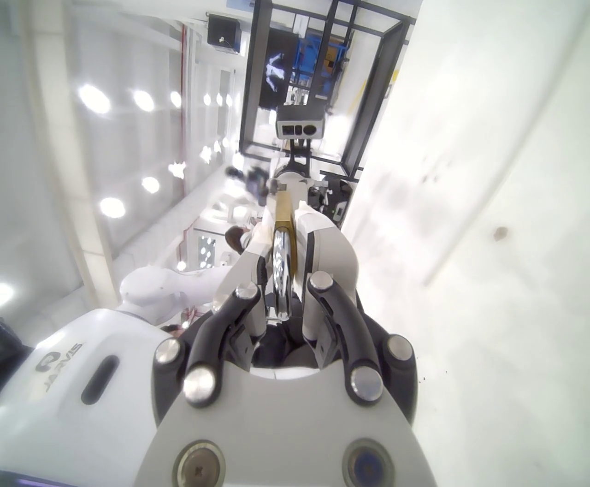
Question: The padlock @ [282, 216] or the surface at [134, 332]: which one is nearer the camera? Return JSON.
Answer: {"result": "padlock @ [282, 216]"}

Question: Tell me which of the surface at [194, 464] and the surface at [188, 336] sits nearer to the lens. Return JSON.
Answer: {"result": "surface at [194, 464]"}

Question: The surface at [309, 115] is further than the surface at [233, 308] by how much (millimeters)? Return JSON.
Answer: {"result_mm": 203}

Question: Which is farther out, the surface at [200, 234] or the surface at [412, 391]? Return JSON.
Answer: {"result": "surface at [200, 234]"}

